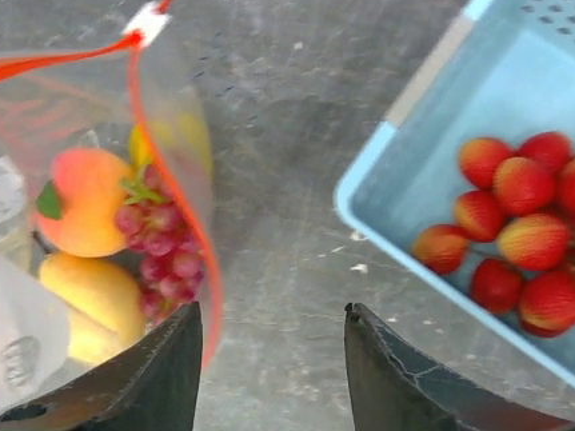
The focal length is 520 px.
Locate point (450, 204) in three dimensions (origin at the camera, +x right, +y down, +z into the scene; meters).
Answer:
(0.122, -0.008, 0.395)

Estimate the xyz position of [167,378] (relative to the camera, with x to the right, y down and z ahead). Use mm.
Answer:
(-23, 32, 99)

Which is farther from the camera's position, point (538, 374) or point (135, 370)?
point (538, 374)

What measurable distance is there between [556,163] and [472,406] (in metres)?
0.323

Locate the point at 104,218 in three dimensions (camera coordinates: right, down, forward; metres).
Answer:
(-0.121, 0.002, 0.344)

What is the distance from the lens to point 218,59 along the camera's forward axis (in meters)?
0.434

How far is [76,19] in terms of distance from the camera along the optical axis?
455 millimetres

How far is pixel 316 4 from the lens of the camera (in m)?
0.428

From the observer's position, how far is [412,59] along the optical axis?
41.4cm

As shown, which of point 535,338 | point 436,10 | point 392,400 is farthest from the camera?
point 436,10

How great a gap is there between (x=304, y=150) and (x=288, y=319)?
13.4cm

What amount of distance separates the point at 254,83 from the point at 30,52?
20.3 cm

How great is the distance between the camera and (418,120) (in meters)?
0.378

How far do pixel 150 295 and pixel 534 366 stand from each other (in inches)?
11.37

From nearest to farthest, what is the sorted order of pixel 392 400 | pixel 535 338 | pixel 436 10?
1. pixel 392 400
2. pixel 535 338
3. pixel 436 10

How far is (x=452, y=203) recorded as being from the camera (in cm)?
39.5

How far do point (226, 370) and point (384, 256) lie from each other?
15.4 centimetres

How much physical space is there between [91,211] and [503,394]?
323mm

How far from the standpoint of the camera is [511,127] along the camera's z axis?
395 millimetres

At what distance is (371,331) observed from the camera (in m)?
0.117

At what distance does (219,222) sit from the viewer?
0.421 meters

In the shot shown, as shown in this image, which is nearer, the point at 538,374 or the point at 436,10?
the point at 538,374

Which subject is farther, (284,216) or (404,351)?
(284,216)
